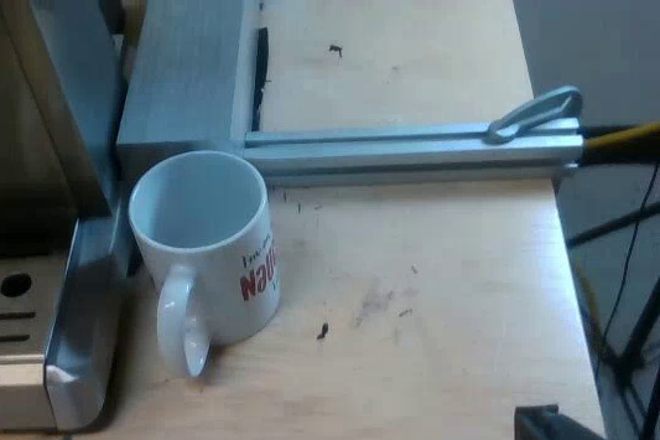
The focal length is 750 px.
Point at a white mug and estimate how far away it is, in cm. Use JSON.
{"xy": [207, 254], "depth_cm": 42.1}
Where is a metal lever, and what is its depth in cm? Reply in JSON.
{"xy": [536, 110], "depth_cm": 53.7}
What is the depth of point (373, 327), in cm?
49.3
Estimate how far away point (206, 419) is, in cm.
46.4
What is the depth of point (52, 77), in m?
0.42
